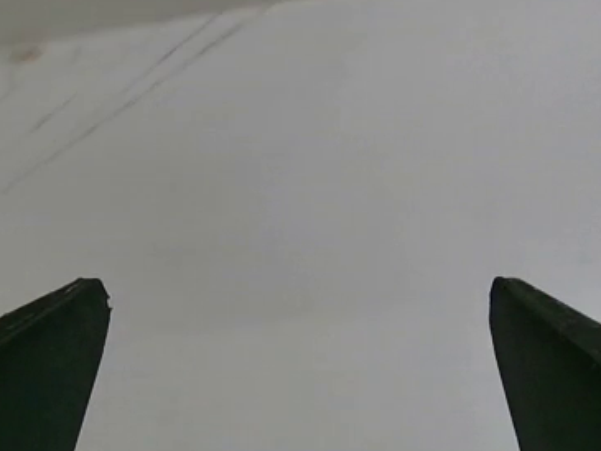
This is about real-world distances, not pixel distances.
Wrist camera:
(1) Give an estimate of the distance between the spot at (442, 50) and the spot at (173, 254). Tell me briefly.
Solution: ~22.2 centimeters
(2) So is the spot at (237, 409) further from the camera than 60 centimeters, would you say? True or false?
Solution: false
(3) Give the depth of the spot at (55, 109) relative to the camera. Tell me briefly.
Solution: Estimated at 47.6 centimeters.
